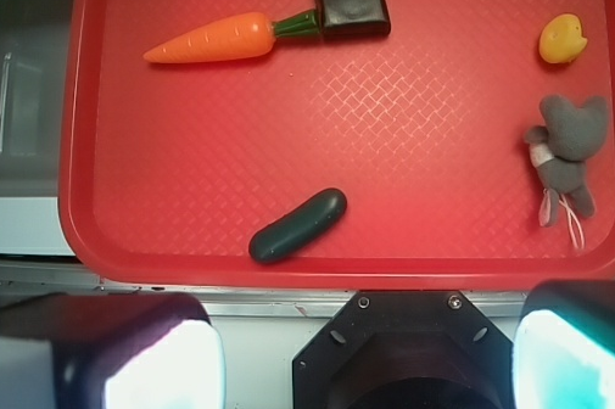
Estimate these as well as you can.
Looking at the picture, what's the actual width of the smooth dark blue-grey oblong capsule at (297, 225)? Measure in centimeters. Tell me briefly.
That'd be about 2.4 centimetres.

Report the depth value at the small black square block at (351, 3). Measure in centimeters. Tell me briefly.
I'd estimate 28.8 centimetres.

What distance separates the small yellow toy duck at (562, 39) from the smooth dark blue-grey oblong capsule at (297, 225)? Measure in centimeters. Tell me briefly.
Best guess: 22.7 centimetres.

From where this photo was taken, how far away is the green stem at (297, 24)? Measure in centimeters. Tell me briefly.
Roughly 29.2 centimetres from the viewpoint.

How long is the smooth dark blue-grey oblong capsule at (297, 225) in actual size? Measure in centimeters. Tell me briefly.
I make the smooth dark blue-grey oblong capsule at (297, 225) about 7.7 centimetres.

